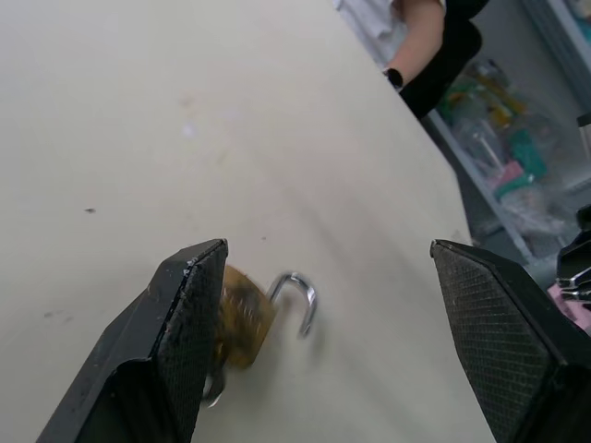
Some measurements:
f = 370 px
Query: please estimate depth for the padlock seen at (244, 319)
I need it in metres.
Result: The distance between the lens and the padlock seen at (244, 319) is 0.107 m.
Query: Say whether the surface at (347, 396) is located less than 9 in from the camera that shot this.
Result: yes
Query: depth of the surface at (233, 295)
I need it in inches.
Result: The surface at (233, 295) has a depth from the camera of 4.3 in.
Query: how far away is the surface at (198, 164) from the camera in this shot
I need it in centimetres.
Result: The camera is separated from the surface at (198, 164) by 14.5 cm.
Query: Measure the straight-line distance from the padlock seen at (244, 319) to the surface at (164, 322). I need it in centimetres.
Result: The distance from the padlock seen at (244, 319) to the surface at (164, 322) is 4.4 cm.
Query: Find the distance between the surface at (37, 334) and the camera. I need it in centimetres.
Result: The estimated depth of the surface at (37, 334) from the camera is 7.6 cm.
